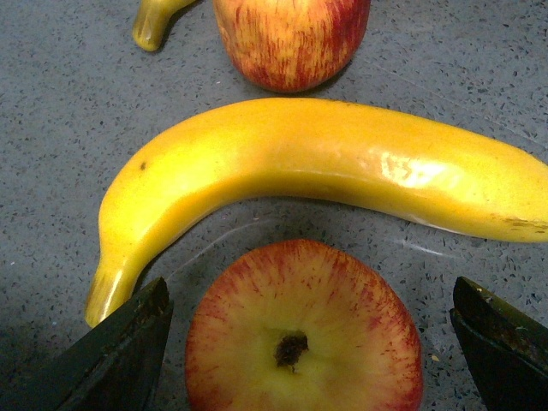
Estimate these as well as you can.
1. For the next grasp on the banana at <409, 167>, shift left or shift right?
That's right.
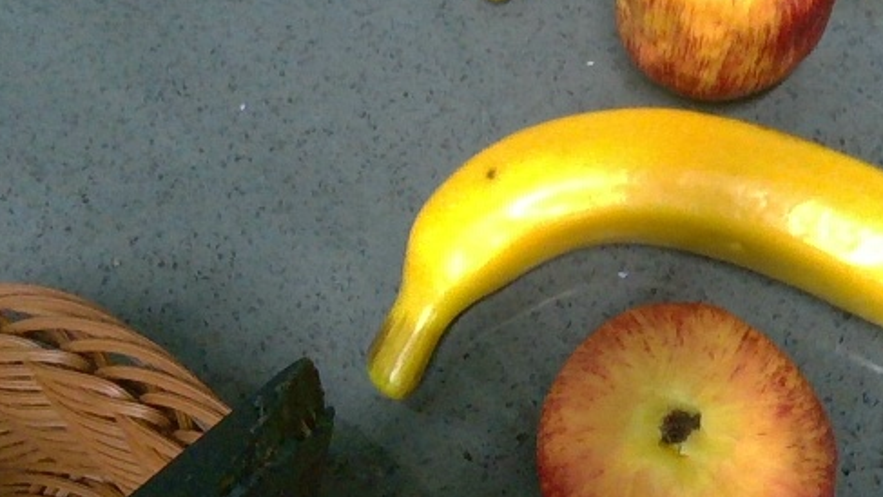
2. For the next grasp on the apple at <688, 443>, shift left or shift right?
That's right.
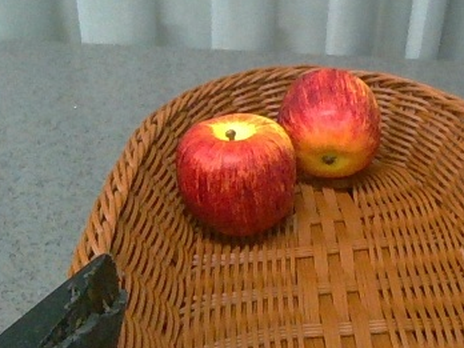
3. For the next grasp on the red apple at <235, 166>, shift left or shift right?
That's left.
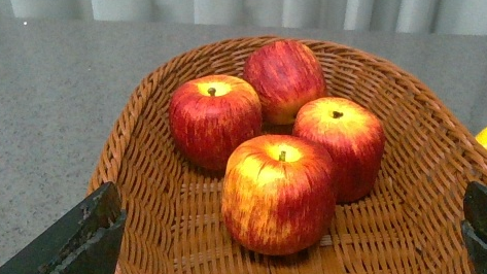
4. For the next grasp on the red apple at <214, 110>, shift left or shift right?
That's left.
